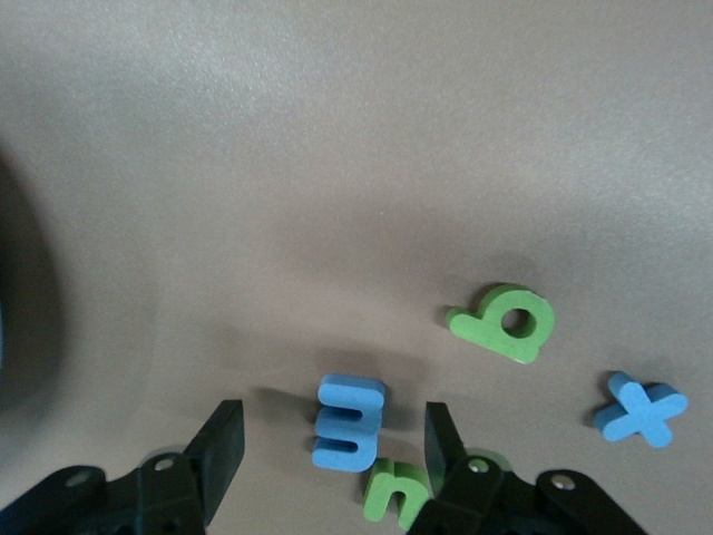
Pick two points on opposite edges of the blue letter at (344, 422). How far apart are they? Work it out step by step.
Physical size ≈ 2.4 cm
Opposite edges: (317, 420), (381, 427)
Size in the image = √((381 − 317)² + (427 − 420)²) = 64 px
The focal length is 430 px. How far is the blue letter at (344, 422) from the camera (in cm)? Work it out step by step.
Depth = focal length × physical size / size in the image = 430 × 2.4 / 64 = 16.1 cm
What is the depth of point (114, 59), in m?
0.139
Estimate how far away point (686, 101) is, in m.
0.131
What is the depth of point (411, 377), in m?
0.161
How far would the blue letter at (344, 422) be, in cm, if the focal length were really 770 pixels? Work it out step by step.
Depth = focal length × physical size / size in the image = 770 × 2.4 / 64 = 28.9 cm
